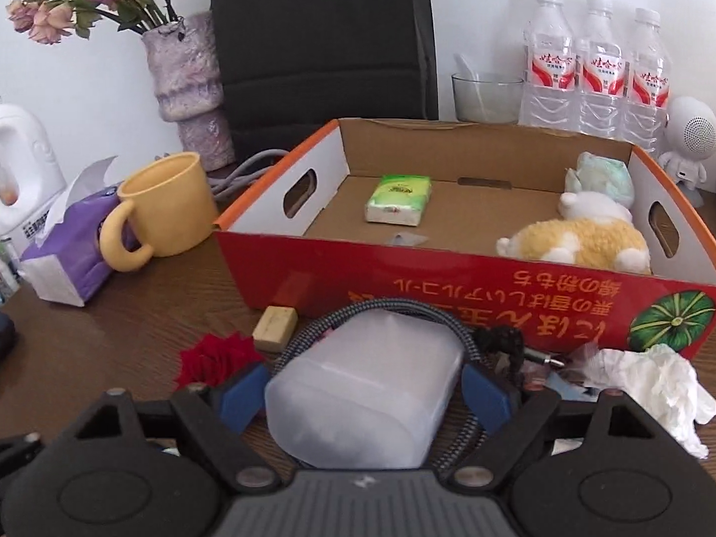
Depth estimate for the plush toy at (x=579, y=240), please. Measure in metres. 0.205m, roughly.
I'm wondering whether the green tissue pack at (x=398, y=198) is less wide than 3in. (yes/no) yes
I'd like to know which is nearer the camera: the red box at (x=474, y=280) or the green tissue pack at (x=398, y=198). It looks like the red box is nearer.
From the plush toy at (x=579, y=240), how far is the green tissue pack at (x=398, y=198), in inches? Just about 6.7in.
